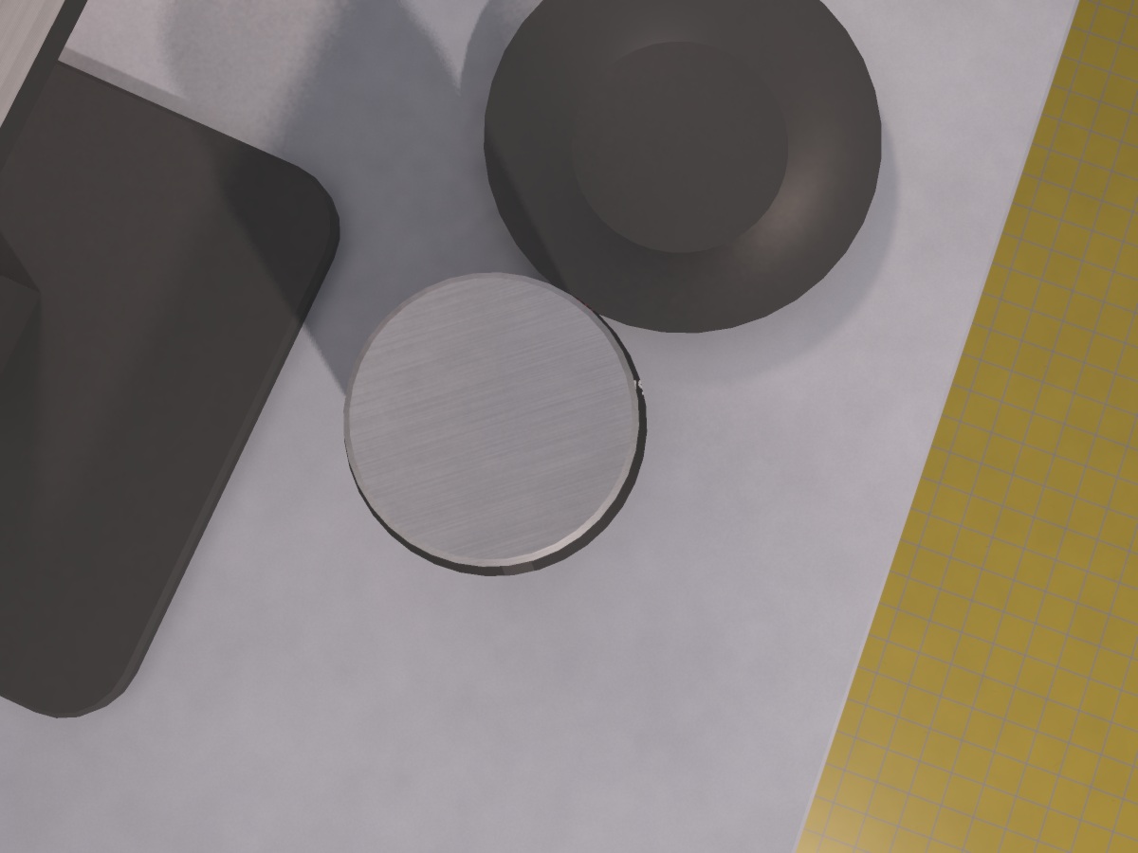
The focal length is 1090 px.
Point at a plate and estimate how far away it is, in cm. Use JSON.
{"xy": [683, 154], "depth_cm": 41.4}
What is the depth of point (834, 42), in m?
0.408
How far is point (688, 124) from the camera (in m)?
0.415
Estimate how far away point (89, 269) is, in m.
0.404
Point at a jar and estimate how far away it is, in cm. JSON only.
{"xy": [494, 424], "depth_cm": 29.7}
